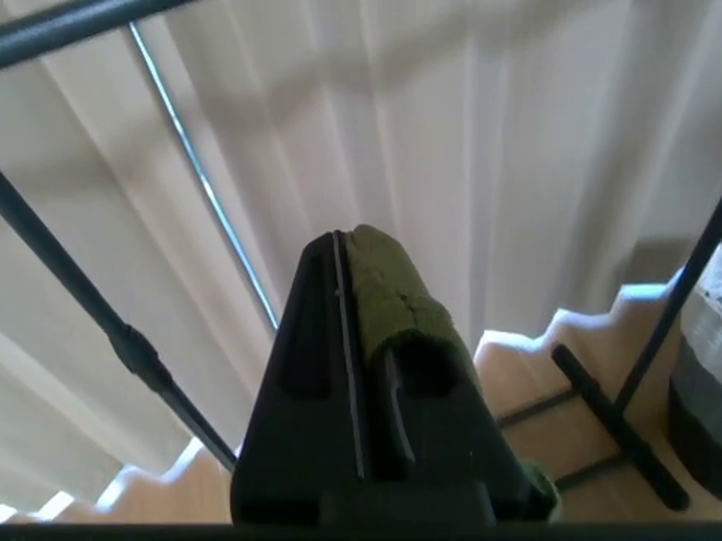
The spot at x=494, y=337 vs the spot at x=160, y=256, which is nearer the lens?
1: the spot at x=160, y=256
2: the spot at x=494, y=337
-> 1
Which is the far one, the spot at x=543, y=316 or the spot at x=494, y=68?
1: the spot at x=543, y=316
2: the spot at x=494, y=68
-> 1
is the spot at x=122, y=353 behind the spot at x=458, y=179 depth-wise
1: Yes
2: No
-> 2
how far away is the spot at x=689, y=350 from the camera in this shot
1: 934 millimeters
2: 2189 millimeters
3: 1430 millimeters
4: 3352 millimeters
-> 1
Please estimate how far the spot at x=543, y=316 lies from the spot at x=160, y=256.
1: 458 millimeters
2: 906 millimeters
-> 2
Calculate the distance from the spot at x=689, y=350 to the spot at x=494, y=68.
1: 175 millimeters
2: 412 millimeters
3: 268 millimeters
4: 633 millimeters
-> 4
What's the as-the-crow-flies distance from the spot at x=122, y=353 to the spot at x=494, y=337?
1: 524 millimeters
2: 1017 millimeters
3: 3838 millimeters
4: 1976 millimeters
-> 2
